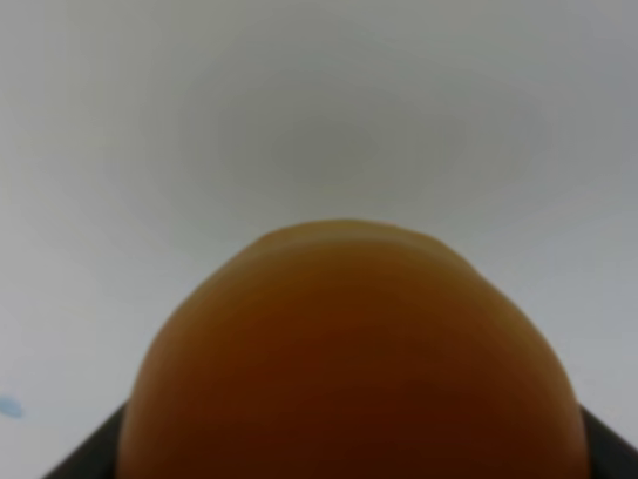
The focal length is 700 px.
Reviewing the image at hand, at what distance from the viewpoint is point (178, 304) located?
0.584 ft

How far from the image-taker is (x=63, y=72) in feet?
0.516

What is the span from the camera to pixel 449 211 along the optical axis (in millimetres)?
174

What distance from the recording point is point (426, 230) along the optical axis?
175 mm

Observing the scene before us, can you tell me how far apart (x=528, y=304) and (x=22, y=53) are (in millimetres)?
135

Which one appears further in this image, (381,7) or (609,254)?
(609,254)

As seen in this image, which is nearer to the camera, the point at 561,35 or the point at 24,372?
the point at 561,35

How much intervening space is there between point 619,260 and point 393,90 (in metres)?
0.074

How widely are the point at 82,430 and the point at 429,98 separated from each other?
4.06 inches

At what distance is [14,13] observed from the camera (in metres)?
0.152

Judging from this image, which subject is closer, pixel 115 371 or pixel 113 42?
pixel 113 42

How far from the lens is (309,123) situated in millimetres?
165

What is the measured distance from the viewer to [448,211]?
0.572ft

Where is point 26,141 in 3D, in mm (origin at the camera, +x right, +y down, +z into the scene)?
(-66, -22, 162)

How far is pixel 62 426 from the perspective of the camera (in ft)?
0.341

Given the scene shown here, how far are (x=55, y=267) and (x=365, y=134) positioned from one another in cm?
8.2

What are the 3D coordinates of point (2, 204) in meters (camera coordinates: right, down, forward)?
(-0.074, -0.008, 0.167)

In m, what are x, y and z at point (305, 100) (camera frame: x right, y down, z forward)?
(-0.003, -0.032, 0.163)

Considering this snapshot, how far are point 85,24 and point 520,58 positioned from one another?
9.7 centimetres

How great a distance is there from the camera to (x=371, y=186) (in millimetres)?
171

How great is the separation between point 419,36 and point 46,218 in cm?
9.7
